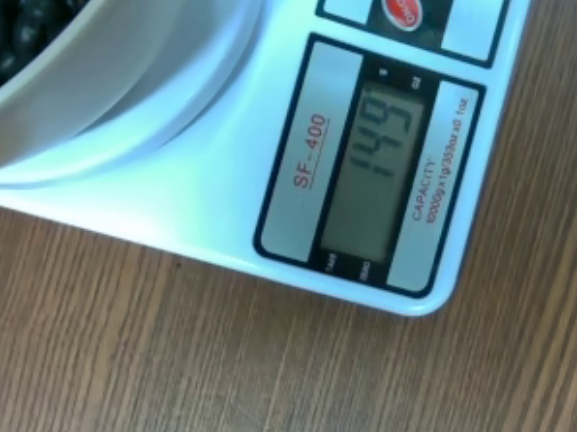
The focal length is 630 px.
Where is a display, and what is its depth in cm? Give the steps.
Pixel: (366, 204)
Opposite edges: (354, 255), (396, 92)
Apparent size = √((396 - 354)² + (255 - 92)²) = 168 px
Real size ≈ 5.0 cm
Distance = focal length · real size / apparent size = 630 · 5.0 / 168 = 18.8 cm
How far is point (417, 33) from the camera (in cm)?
18.7
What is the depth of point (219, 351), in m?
0.207
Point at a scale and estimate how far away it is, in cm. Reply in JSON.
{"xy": [285, 159], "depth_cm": 18.6}
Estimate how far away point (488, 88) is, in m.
0.189
